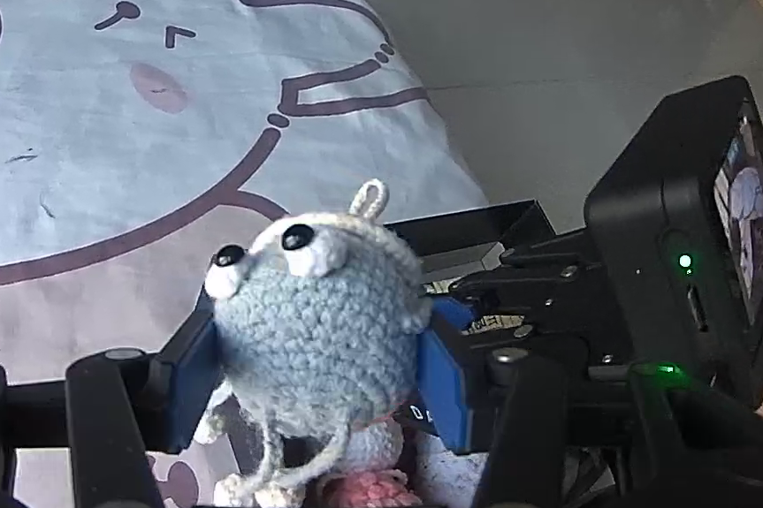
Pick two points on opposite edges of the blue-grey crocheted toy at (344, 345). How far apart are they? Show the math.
Actual size ~ 4.0 cm
Edge pixels: (219, 338), (416, 349)
Apparent size = sqrt((416 - 219)**2 + (349 - 338)**2) = 197 px
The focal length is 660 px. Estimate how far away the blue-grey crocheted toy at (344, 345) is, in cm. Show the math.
Distance = focal length * actual size / apparent size = 660 * 4.0 / 197 = 13.4 cm
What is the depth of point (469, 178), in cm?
46.7
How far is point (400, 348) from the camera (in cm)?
12.8
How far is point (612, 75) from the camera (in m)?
0.943
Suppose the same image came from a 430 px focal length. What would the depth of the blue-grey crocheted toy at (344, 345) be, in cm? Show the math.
Distance = focal length * actual size / apparent size = 430 * 4.0 / 197 = 8.7 cm
